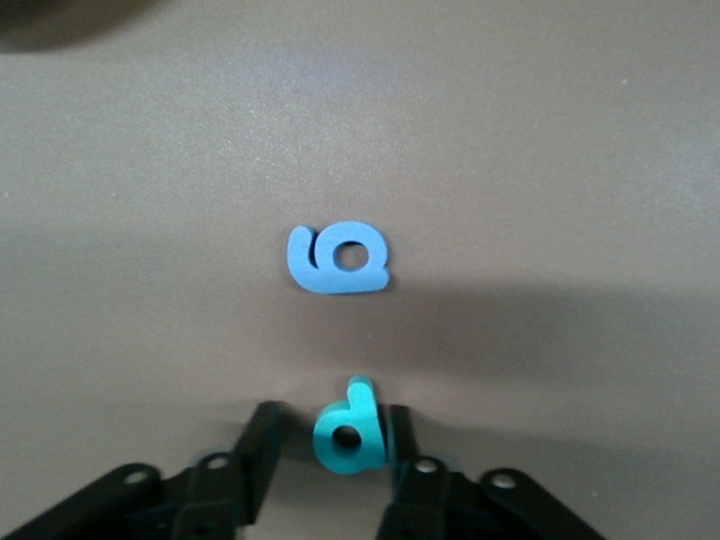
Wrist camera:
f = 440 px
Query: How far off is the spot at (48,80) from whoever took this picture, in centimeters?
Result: 15.0 centimeters
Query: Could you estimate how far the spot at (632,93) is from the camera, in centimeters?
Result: 14.1 centimeters
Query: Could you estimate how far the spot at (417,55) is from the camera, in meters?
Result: 0.143 meters
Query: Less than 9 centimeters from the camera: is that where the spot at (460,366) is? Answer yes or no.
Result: no
